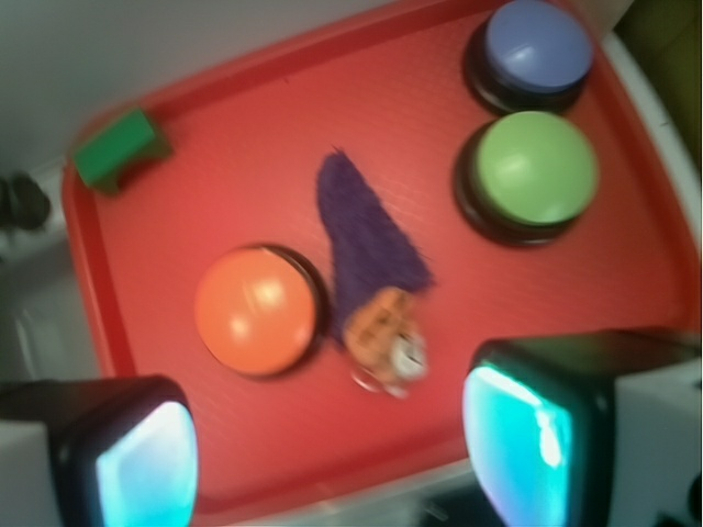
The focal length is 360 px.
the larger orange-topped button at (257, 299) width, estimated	7.6 centimetres.
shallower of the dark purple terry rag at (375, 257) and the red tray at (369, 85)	The dark purple terry rag.
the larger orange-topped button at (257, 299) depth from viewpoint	21.5 centimetres.
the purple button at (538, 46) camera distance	22.1 centimetres.
